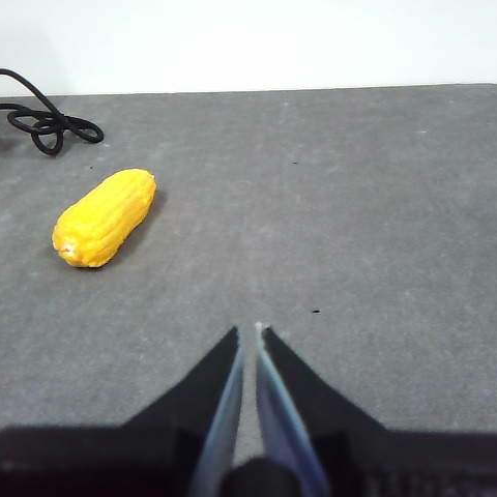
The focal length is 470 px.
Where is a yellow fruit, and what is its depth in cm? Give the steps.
Position in the image: (91, 230)
Edge pixels: (83, 197), (128, 234)
Size in pixels = √((128 − 83)² + (234 − 197)²) = 58 px
Physical size ≈ 4.4 cm
Depth = focal length × physical size ÷ size in pixels = 470 × 4.4 ÷ 58 = 35.7 cm
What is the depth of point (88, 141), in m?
0.573
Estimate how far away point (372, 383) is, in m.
0.261
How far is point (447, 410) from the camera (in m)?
0.247
